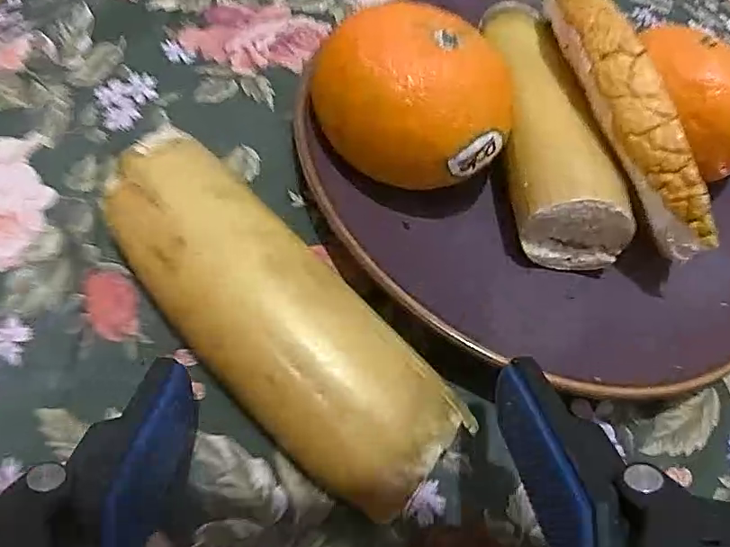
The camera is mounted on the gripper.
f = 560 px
Question: A person stands in front of the camera, facing it. Which of their hands, right or left, is nearer to the dark purple plate at 648,326?
Answer: left

Question: If the dark purple plate at 648,326 were pushed sideways toward the image's nearest edge, would it go right or left?
Answer: right

Question: If you read the image row by row starting at the top edge, which of the small orange at 408,85 or the yellow banana-like fruit at 343,394 comes up first?
Answer: the small orange

